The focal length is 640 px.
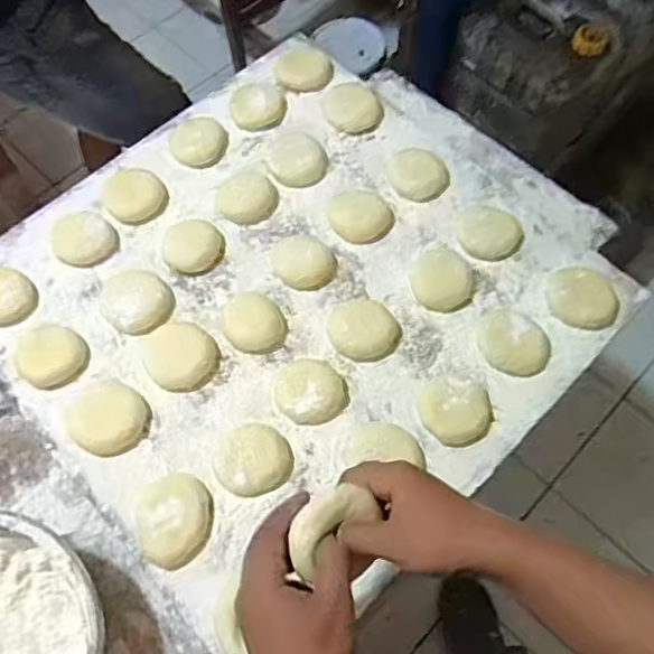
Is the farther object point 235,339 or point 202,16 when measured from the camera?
point 202,16

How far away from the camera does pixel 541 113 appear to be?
1287mm

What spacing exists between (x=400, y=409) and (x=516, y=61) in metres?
0.911

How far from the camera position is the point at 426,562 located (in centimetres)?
43.9

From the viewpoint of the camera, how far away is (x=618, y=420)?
5.223ft

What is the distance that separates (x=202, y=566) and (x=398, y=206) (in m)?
0.451

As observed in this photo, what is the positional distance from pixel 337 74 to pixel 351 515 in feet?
2.054

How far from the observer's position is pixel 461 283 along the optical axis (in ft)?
2.331

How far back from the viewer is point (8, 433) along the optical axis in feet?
2.328

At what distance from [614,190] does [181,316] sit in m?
1.312

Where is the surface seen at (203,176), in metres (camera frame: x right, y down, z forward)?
(-0.151, -0.184, 0.782)

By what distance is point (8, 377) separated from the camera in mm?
681

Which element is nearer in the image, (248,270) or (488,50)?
(248,270)

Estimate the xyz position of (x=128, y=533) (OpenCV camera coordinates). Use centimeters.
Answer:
(-19.0, 19.7, 61.0)

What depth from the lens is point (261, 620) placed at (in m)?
0.415

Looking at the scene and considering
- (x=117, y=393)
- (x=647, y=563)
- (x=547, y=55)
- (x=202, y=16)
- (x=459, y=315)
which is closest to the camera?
(x=117, y=393)

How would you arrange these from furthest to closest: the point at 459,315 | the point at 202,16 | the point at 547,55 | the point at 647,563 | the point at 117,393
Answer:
the point at 202,16
the point at 647,563
the point at 547,55
the point at 459,315
the point at 117,393

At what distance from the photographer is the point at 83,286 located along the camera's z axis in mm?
726

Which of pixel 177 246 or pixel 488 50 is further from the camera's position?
pixel 488 50

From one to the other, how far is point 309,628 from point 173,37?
2.342m

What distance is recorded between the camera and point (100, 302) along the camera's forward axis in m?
0.705

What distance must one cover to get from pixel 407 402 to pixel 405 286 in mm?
136

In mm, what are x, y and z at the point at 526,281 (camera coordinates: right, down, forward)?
(223, -51, 714)
